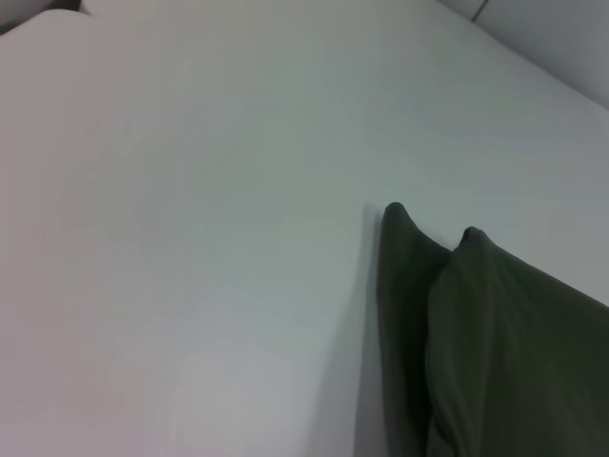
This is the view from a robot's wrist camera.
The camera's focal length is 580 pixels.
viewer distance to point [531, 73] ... 856 millimetres.
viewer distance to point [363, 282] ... 326 millimetres.
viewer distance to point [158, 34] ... 410 millimetres.
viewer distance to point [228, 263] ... 290 millimetres.
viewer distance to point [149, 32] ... 408 millimetres.
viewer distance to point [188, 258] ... 282 millimetres.
